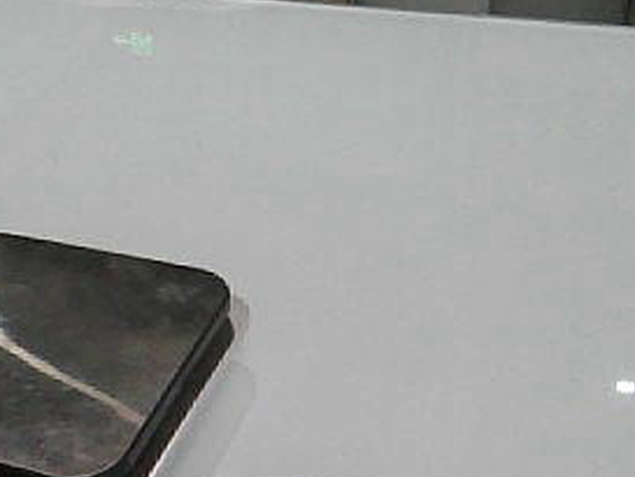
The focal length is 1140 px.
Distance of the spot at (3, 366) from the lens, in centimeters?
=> Around 43.4 centimeters.
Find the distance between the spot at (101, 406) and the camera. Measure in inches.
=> 16.4 inches from the camera.
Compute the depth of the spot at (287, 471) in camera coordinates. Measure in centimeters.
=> Somewhere near 44.9 centimeters.
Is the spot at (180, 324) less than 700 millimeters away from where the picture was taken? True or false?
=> true
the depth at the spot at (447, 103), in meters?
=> About 0.759 meters.
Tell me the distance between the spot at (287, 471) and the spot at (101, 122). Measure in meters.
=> approx 0.346 meters
